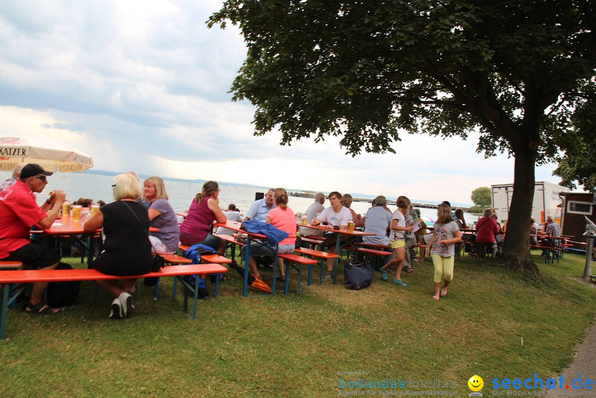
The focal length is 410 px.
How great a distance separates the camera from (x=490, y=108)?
9102mm

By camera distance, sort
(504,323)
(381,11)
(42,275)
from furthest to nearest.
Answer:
(381,11) > (504,323) > (42,275)

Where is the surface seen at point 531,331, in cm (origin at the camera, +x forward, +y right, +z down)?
(545, 314, 177)

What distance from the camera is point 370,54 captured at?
805 cm

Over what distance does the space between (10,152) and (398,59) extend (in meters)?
7.39

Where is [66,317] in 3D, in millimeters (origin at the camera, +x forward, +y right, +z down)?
(3965, -2263, 1152)

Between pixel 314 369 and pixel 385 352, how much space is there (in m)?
0.95

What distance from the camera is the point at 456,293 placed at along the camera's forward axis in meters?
7.07

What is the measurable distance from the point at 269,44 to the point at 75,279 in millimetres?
7353

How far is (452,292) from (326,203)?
12076 millimetres

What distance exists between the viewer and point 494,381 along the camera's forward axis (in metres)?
3.71

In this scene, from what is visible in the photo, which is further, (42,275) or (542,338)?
(542,338)

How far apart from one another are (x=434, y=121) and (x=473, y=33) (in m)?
5.16

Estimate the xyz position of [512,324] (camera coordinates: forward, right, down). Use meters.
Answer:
(5.68, 3.00, 1.75)

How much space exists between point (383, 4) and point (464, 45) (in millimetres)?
1598

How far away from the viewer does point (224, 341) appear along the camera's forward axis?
3.83m

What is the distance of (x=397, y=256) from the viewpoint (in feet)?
23.7

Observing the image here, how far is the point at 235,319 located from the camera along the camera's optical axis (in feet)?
14.8

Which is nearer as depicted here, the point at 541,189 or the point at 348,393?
the point at 348,393

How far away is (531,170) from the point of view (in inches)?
371

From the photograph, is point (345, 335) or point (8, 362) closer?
point (8, 362)

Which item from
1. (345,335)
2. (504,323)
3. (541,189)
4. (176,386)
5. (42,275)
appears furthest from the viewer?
(541,189)

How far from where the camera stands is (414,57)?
7266 mm
